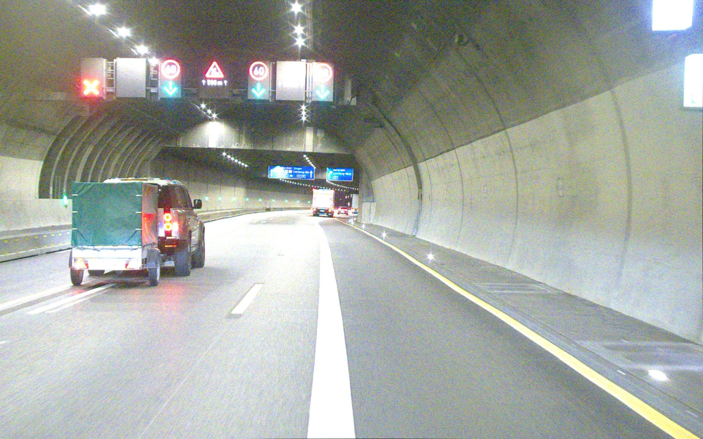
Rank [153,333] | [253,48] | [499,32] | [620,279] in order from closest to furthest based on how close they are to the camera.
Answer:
1. [153,333]
2. [620,279]
3. [499,32]
4. [253,48]

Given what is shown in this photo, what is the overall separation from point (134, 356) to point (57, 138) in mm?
45649

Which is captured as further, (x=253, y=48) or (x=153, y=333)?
(x=253, y=48)

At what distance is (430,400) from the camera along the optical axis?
9.39 metres

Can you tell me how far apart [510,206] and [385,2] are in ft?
19.2

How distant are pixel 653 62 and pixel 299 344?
5.67m

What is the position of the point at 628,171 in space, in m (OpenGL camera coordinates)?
(3.94, 0.61, -17.66)

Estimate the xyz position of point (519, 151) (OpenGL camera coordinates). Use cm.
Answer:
(375, 139, -2766)

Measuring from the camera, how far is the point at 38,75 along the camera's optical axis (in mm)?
45263

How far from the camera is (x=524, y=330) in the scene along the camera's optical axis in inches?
555

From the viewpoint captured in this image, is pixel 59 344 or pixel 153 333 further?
pixel 153 333

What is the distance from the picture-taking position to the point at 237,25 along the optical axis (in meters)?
48.9

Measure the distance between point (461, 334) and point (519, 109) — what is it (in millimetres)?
12541

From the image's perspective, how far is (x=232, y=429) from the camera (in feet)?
26.7

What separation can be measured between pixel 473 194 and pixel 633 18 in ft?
72.6

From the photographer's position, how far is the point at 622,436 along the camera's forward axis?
26.1 ft

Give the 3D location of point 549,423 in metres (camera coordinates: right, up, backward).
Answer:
(1.35, -1.39, -8.43)

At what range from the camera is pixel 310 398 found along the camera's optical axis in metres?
9.40

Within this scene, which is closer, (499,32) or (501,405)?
(501,405)

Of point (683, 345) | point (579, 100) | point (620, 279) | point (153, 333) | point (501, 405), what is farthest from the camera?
point (579, 100)

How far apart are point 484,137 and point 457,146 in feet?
21.4

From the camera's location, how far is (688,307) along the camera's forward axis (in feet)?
45.8

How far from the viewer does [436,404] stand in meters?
9.12
